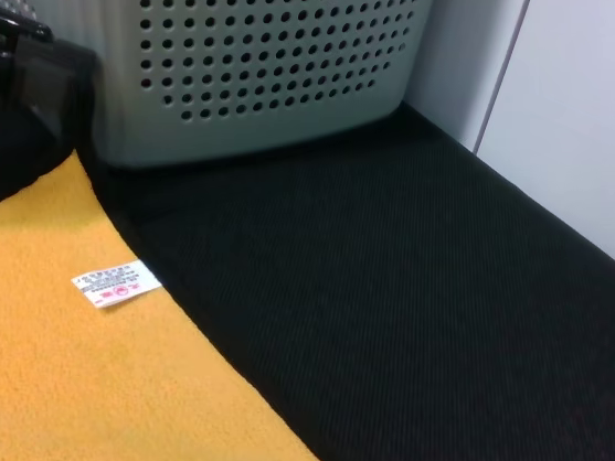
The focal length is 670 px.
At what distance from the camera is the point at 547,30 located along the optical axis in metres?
0.36

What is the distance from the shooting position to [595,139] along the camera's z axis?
0.36 meters

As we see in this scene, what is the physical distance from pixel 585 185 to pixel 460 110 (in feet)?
0.33

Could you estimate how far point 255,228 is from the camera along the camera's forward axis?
340mm

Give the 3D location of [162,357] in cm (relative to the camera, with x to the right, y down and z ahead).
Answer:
(-5.8, 5.1, 27.2)

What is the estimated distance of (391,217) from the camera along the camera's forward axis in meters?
0.36

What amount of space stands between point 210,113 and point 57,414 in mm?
176

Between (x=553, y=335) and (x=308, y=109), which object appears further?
(x=308, y=109)

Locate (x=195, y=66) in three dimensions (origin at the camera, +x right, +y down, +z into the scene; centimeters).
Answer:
(-5.5, -8.1, 33.3)

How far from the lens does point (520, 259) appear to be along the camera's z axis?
13.87 inches

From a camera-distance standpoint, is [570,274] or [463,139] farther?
[463,139]

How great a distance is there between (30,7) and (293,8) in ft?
0.42

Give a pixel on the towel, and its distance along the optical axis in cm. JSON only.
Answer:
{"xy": [65, 384], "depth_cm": 25.7}

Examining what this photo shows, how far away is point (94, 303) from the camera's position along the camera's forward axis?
0.944 ft

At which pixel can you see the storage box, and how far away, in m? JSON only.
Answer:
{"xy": [275, 52], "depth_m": 0.348}

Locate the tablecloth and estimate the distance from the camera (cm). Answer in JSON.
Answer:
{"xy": [406, 285], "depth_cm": 32.3}

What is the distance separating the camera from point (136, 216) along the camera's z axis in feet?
1.10

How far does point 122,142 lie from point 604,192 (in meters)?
0.26

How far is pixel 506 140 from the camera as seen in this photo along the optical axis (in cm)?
40.8

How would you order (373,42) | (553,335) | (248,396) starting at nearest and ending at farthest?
(248,396) → (553,335) → (373,42)
